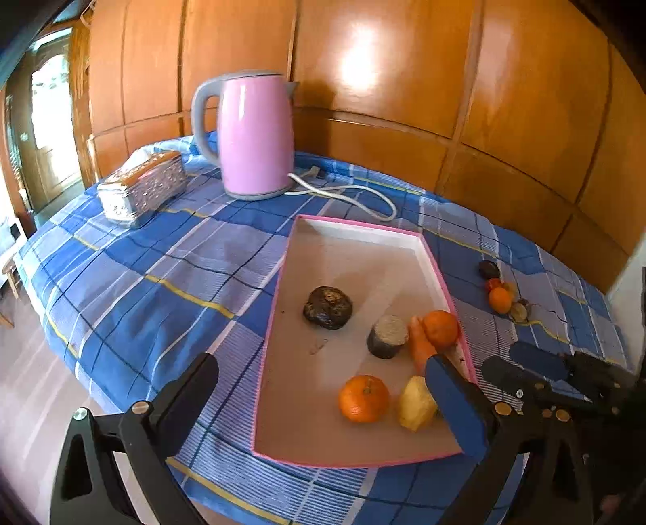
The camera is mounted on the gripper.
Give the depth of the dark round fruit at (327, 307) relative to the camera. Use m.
0.235 m
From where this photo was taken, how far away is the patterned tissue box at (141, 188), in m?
0.337 m
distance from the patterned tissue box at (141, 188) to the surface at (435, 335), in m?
0.503 m
